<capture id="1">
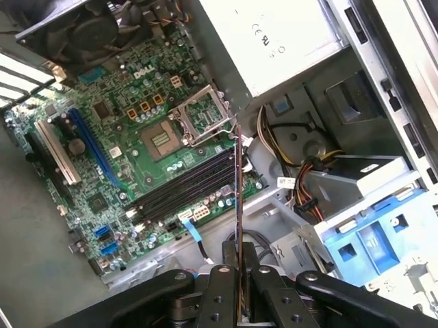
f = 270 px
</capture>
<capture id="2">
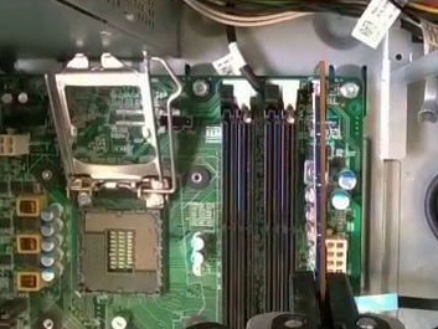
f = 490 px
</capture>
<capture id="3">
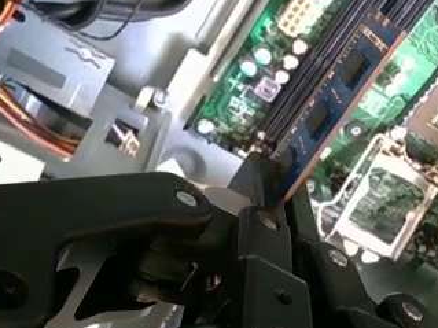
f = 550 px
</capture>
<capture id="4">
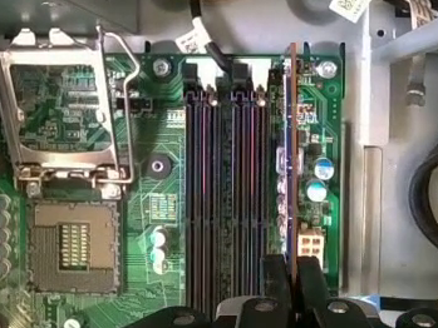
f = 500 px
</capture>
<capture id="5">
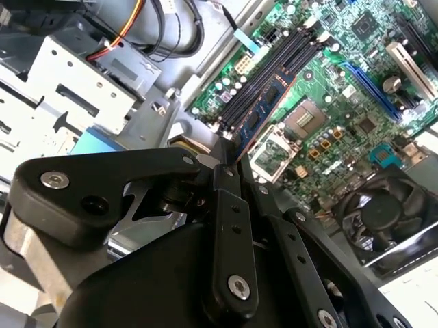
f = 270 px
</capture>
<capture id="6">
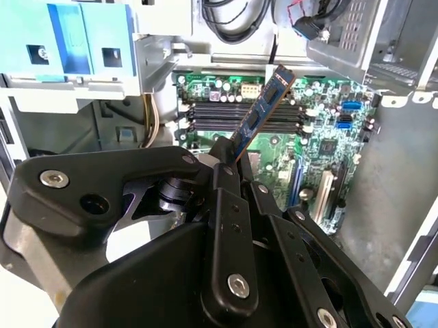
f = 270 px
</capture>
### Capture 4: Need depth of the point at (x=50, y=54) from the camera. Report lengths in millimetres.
about 197 mm

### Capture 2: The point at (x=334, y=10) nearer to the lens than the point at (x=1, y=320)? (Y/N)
Y

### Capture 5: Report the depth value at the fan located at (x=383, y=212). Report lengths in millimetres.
about 288 mm

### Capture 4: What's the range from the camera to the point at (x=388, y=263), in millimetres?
about 233 mm

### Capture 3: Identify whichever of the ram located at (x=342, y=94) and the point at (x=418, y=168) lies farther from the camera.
the point at (x=418, y=168)

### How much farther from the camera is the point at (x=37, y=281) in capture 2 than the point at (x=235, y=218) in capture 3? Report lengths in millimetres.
132 mm

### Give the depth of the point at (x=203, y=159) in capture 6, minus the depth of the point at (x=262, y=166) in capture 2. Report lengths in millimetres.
-103 mm

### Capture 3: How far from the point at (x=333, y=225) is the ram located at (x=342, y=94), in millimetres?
about 185 mm

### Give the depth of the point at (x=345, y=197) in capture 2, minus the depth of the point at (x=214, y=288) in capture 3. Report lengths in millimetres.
119 mm

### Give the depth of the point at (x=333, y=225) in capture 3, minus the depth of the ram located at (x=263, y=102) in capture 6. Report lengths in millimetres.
170 mm

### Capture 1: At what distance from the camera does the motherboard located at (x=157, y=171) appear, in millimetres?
about 342 mm

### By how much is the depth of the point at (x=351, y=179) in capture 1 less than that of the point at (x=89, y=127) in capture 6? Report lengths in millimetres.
124 mm

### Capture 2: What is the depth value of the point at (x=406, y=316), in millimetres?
about 247 mm

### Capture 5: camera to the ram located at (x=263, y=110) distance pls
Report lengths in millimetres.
about 136 mm

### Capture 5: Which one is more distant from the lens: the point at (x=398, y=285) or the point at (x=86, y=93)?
the point at (x=398, y=285)

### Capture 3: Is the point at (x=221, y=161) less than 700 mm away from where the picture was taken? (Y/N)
Y

